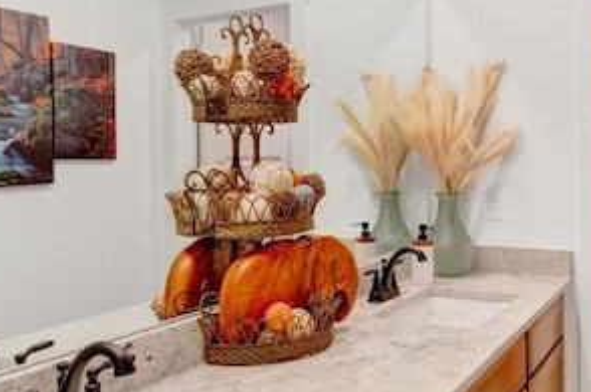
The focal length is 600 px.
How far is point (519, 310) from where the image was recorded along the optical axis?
1683mm

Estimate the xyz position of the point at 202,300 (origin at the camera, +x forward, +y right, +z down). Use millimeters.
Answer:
(1460, -197, 236)

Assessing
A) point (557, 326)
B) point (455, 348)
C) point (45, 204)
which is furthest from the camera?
point (557, 326)

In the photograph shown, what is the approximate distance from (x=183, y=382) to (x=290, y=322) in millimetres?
244

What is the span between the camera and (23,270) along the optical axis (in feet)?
3.77

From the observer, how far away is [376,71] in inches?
85.6

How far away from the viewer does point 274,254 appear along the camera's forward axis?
145cm

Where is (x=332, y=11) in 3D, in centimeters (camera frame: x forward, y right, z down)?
(196, 13, -61)

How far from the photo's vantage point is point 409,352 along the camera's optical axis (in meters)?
1.39

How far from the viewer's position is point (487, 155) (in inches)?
84.3

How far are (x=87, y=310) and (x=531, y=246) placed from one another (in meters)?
1.55

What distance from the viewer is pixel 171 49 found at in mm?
1360

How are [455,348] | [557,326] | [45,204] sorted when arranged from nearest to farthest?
1. [45,204]
2. [455,348]
3. [557,326]

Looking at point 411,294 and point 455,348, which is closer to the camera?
point 455,348

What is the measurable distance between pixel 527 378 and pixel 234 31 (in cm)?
125

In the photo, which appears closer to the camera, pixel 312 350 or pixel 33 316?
pixel 33 316

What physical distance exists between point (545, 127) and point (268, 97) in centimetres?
117

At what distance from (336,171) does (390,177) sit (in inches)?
11.6

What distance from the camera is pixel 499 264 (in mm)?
2206

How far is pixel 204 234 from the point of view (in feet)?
4.75

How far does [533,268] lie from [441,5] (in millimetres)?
1110

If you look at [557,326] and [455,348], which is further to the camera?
[557,326]

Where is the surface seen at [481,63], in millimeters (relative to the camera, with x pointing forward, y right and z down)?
(2216, 727, -518)
